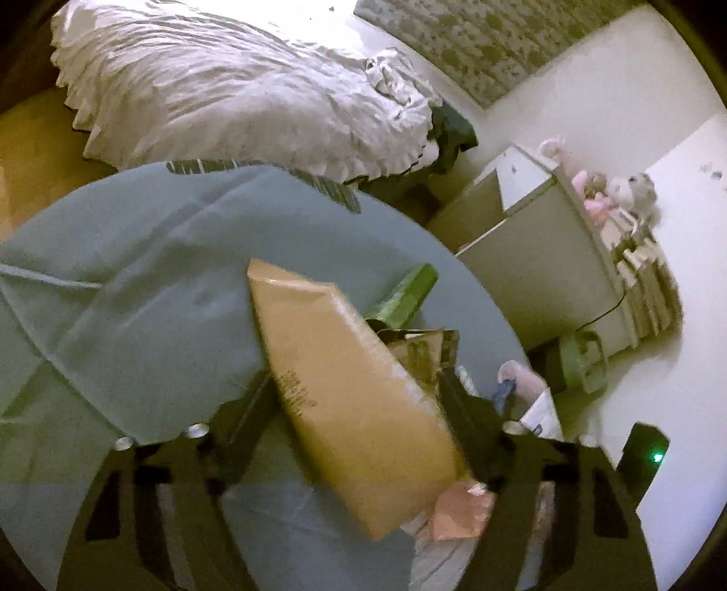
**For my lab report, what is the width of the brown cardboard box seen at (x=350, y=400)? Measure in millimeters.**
About 50mm.

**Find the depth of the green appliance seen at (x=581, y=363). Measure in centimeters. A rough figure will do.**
About 51cm.

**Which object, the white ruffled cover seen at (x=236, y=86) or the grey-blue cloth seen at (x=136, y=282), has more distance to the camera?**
The white ruffled cover.

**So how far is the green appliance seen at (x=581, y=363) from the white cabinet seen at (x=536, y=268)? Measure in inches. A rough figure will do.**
About 10in.

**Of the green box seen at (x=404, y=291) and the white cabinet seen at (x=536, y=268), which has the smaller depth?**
The green box.

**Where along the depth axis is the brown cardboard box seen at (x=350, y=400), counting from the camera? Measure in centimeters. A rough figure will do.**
About 10cm.

